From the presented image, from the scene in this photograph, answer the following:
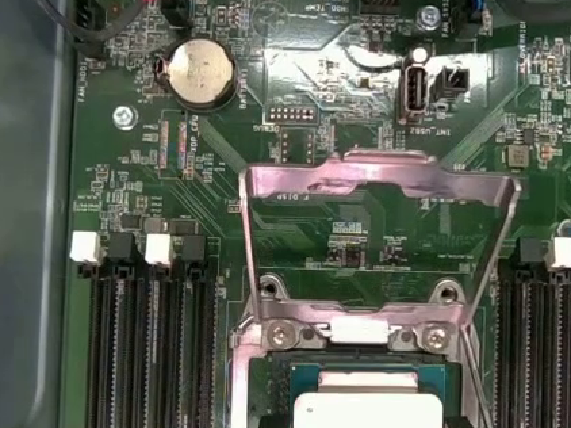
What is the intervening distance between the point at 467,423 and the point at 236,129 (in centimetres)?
10.8

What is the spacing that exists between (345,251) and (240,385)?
0.169 ft

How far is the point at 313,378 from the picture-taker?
153 millimetres

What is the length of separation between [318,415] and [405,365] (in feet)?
0.099

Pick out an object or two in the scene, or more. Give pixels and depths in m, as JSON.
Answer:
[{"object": "load plate", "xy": [379, 175], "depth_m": 0.163}, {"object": "socket", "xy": [341, 356], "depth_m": 0.156}]

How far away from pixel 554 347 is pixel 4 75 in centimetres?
17.2

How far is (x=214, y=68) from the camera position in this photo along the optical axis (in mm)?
166

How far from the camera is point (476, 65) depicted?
0.546 ft

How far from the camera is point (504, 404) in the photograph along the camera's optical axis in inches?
6.26

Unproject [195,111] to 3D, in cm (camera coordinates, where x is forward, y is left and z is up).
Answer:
(17.1, 2.8, 3.2)

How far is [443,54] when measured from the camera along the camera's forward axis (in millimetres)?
167

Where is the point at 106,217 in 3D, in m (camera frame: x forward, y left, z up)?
(0.171, 0.055, -0.001)

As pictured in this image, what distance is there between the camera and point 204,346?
165mm

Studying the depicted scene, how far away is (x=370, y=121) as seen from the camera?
0.550 ft

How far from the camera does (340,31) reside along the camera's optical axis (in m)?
0.169
